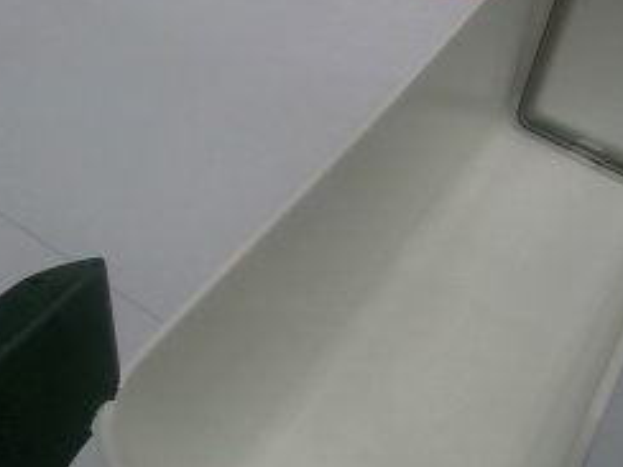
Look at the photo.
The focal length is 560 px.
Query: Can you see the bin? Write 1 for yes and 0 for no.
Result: 1
